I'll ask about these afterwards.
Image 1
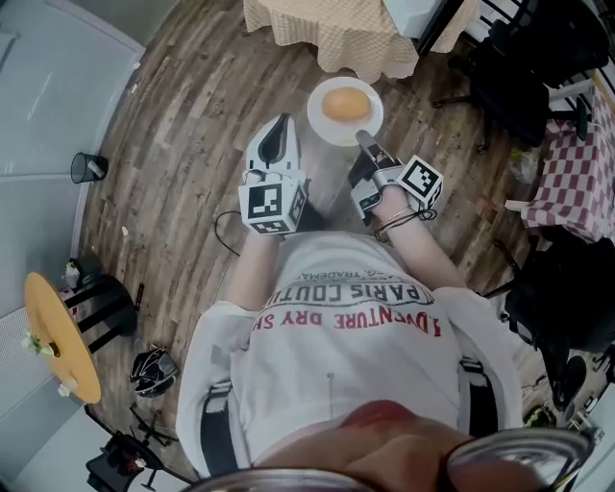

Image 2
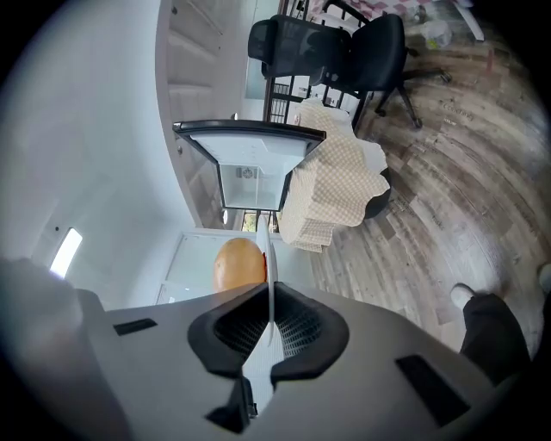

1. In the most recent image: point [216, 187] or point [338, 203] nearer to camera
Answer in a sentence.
Between point [216, 187] and point [338, 203], the one more in the foreground is point [338, 203].
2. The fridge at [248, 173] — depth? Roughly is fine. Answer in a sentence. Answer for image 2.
In camera coordinates, the fridge at [248, 173] has a depth of 102 cm.
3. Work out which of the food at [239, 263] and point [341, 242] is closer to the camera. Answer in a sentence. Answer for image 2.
Between the food at [239, 263] and point [341, 242], the one closer to the camera is the food at [239, 263].
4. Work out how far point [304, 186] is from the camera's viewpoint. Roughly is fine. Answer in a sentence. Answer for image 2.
Point [304, 186] is at a depth of 61 cm.
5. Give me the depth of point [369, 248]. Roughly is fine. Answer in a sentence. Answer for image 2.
Along the camera's viewing axis, point [369, 248] is 101 cm out.
